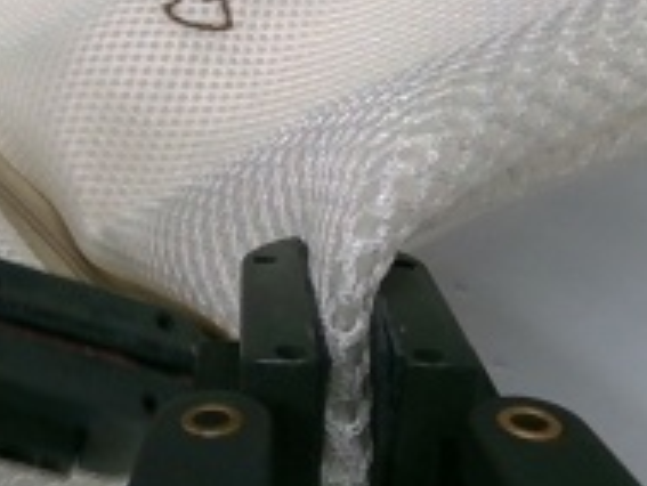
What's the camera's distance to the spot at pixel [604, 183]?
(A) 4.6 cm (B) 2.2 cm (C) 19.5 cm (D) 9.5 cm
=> (C)
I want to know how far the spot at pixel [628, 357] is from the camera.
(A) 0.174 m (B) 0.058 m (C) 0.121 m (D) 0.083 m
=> (A)
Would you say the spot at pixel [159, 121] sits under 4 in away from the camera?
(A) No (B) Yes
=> (A)
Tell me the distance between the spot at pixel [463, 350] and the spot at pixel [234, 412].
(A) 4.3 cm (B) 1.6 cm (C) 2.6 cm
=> (C)
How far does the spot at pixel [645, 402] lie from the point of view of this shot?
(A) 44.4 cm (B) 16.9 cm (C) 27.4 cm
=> (B)
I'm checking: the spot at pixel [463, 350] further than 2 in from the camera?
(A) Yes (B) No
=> (A)
